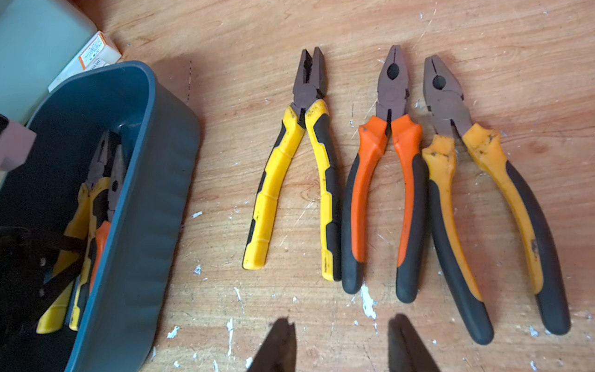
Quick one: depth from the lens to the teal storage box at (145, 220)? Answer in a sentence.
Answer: Its depth is about 24.9 cm.
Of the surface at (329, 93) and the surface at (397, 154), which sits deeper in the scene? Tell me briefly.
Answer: Probably the surface at (329, 93).
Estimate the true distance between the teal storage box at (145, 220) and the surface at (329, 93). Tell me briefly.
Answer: Somewhere around 16.6 cm.
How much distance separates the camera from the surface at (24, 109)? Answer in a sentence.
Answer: The camera is 46.3 cm from the surface at (24, 109).
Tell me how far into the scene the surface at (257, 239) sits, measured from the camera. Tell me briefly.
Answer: Looks like 23.5 cm.
